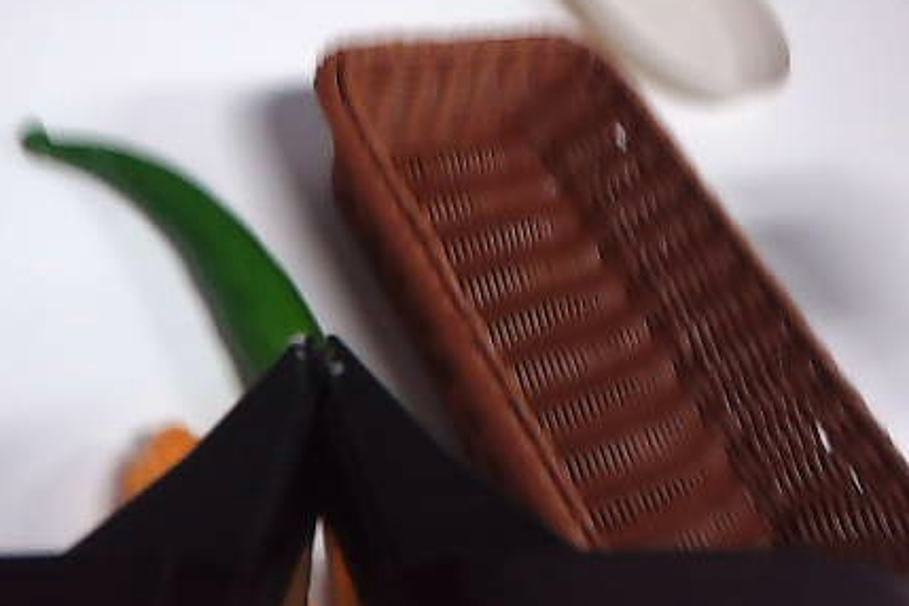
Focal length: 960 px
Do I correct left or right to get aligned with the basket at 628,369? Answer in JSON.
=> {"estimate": "right"}
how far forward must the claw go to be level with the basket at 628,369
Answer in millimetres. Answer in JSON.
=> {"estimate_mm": 266}
